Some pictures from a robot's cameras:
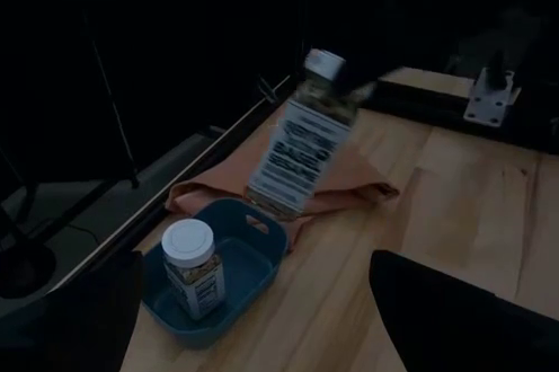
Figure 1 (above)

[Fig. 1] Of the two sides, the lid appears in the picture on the left.
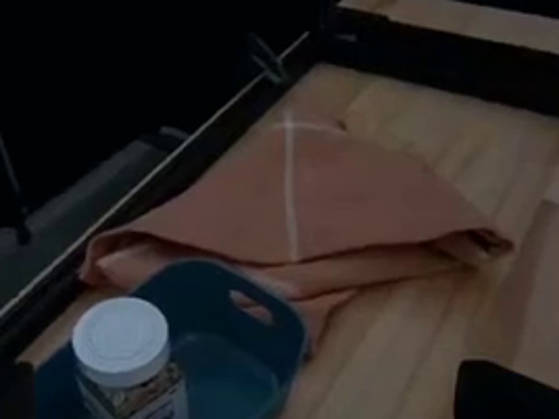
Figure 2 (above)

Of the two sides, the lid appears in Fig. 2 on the left.
